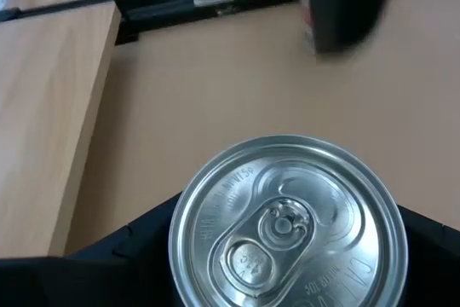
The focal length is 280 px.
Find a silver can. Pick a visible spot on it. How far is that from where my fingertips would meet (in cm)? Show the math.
Where the fingertips would meet: pixel (276, 204), depth ≈ 11.0 cm
Silver can: pixel (288, 238), depth ≈ 7.0 cm
Forward = object depth - fingertip depth = 7.0 - 11.0 = -4.0 cm
Right of the fingertips ≈ -0.1 cm
Down from the fingertips ≈ 0.2 cm
Straight-line distance = sqrt(forward^2 + right^2 + down^2) = sqrt((-4.0)^2 + (-0.1)^2 + 0.2^2) = 4.0 cm
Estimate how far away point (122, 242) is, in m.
0.065
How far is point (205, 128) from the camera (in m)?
0.238
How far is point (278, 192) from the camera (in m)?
0.074
